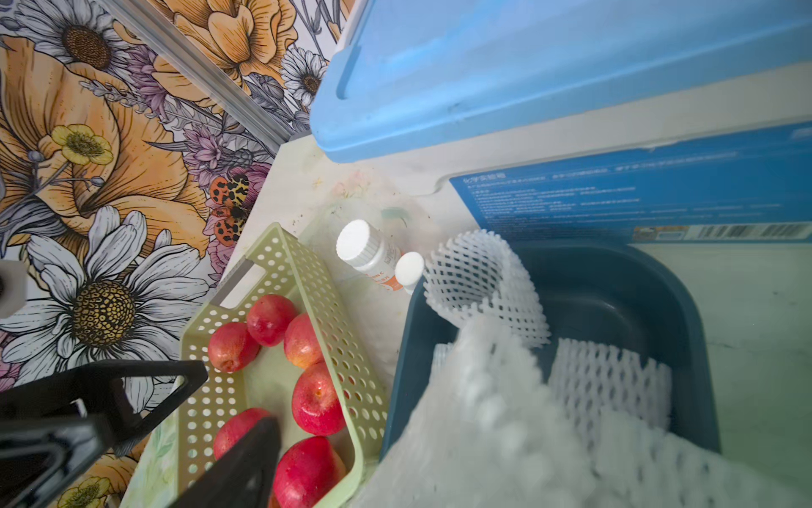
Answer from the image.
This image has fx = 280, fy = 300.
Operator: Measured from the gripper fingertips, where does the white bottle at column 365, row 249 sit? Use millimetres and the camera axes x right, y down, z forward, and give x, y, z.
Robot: [-31, -64, 166]
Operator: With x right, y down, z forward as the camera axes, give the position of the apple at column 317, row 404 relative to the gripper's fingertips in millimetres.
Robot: [-73, 65, 158]
